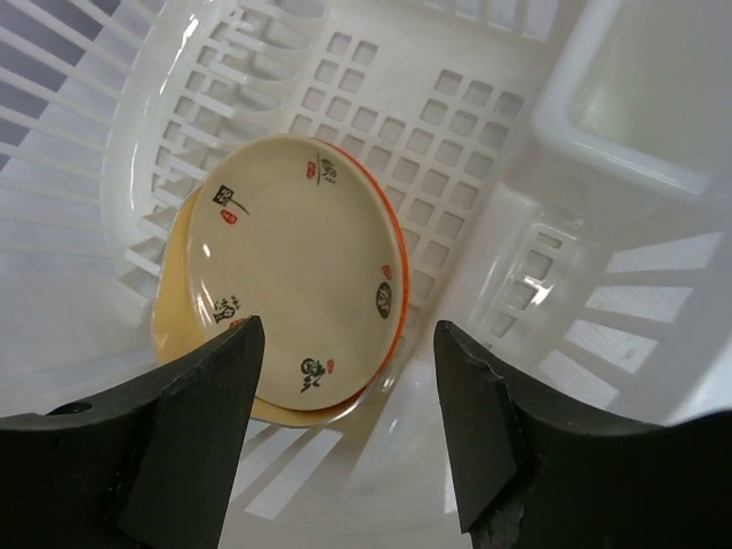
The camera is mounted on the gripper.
forward reach from fingertips to the plastic bin at (595, 262):
11 centimeters.
the yellow plate at (173, 320) forward distance from tips along the approach axis:
6 centimeters.
the plastic bin at (595, 262) lateral offset from jaws:
Right by 15 centimeters.
